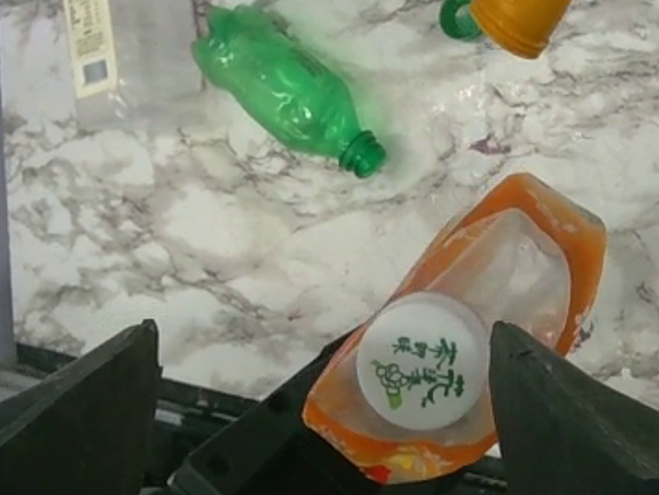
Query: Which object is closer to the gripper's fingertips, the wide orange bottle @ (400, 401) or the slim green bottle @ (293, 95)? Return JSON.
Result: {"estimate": "wide orange bottle"}
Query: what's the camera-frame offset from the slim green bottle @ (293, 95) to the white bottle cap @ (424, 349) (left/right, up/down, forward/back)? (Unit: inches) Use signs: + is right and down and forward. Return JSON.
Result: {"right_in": 2.1, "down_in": 4.9, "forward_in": -12.7}
